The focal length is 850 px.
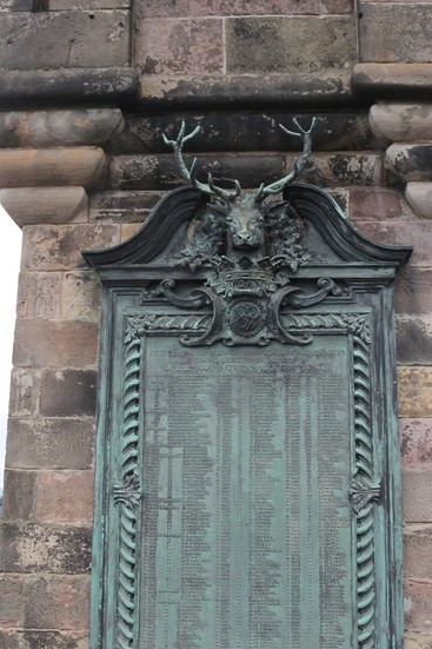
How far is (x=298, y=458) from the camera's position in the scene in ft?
13.1

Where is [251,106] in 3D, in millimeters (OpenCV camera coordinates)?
(179, -1100, 4286)

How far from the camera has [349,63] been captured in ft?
14.3

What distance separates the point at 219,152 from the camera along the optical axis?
438 centimetres

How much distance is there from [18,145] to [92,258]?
0.71 m

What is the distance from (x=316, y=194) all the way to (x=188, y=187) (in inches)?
24.6

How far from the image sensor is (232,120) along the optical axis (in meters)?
4.30

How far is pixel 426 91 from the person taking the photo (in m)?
4.10

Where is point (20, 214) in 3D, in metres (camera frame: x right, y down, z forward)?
(-1.00, -0.56, 4.39)

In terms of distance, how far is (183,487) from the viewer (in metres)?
4.01

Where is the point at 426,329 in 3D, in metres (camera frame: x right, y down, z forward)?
(1.03, 0.02, 4.15)

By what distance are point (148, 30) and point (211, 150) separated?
733 millimetres

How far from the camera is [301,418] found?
13.2 feet

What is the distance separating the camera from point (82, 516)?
4091 millimetres

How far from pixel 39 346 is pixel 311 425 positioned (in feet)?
4.60

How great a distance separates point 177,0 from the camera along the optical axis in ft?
14.7

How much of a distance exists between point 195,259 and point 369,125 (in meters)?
1.10

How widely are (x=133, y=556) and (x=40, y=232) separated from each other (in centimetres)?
169
